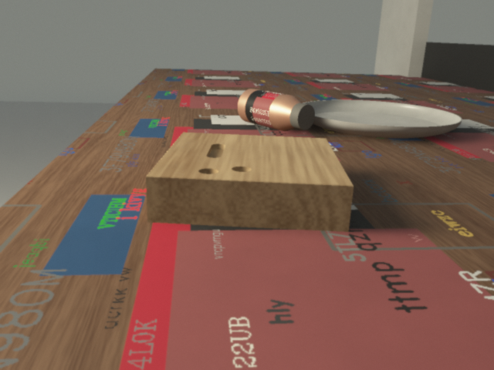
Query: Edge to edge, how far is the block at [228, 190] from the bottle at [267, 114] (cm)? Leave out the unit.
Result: 13.9
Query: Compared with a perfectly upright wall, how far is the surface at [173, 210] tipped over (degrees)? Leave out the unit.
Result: 0
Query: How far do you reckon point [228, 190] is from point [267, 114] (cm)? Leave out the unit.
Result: 29.6
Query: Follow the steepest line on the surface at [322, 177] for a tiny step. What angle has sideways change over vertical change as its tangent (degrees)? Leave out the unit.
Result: 90
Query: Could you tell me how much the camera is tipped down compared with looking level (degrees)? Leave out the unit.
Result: 18
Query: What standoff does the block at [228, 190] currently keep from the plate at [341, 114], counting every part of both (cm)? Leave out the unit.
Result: 14.4
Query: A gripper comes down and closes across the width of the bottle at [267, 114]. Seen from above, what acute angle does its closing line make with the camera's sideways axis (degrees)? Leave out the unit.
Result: 41
